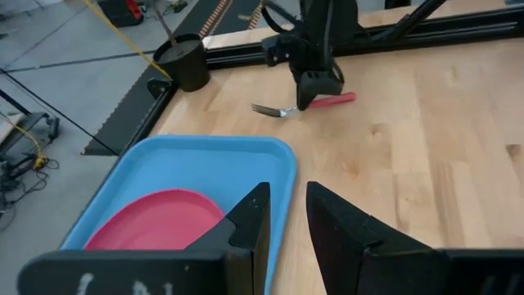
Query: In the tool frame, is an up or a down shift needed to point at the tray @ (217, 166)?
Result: down
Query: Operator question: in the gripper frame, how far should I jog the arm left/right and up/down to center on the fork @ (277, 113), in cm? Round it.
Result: right 1 cm; down 5 cm
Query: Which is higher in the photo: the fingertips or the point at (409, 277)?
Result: the fingertips
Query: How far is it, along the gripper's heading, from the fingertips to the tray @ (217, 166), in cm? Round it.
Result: approximately 34 cm
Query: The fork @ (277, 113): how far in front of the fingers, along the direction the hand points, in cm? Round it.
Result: approximately 41 cm
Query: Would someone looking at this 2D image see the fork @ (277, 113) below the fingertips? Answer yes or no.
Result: no
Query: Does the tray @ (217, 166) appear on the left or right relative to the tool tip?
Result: left
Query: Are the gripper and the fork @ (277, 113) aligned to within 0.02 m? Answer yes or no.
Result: no
